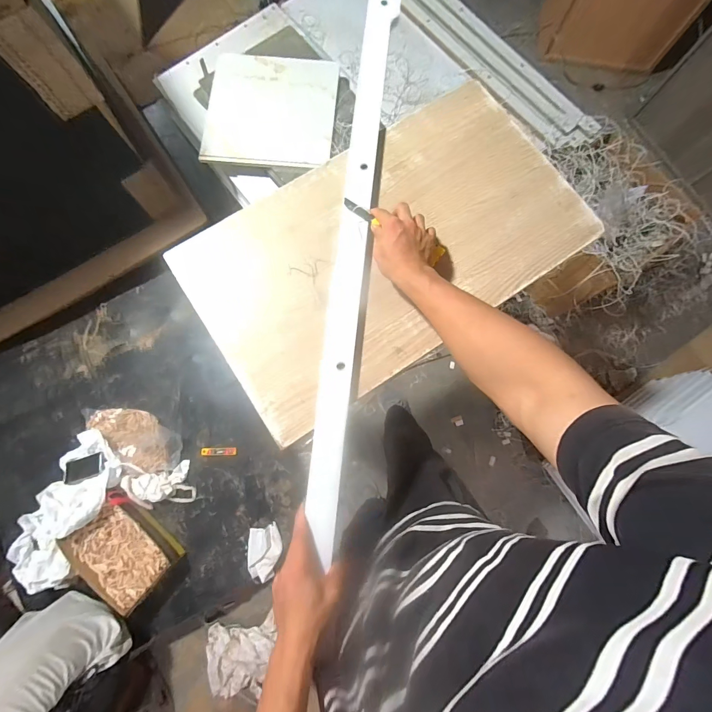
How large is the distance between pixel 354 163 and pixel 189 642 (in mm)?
1708

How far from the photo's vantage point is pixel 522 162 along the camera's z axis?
60.3 cm

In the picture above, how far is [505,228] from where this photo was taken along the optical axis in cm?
58.5

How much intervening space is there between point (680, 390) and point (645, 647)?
1277 mm

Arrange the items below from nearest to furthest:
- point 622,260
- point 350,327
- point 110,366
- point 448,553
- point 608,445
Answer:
1. point 608,445
2. point 448,553
3. point 350,327
4. point 622,260
5. point 110,366

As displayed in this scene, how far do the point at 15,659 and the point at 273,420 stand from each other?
1102mm

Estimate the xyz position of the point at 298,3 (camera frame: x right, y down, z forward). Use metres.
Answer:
(-0.224, -1.370, 1.329)

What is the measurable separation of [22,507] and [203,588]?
0.750 meters

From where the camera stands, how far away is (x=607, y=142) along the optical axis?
117.1cm

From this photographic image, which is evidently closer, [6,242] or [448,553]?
[448,553]

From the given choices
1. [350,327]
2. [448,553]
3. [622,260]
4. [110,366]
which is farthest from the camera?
[110,366]

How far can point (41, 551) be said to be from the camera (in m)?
1.165

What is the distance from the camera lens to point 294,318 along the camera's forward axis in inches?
22.15

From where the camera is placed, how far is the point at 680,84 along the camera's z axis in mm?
1387

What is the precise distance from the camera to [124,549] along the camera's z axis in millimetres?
1188

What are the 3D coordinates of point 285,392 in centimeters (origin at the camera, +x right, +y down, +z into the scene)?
(-11.2, 5.8, 54.5)

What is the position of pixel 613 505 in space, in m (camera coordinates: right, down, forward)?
(0.170, 0.099, 0.225)

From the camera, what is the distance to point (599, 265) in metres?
1.105

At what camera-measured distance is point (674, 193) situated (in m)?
1.135

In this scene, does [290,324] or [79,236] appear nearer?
[290,324]

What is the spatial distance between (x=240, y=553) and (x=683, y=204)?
1930 millimetres

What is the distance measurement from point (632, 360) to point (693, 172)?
88.1cm

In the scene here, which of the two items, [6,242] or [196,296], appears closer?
[196,296]
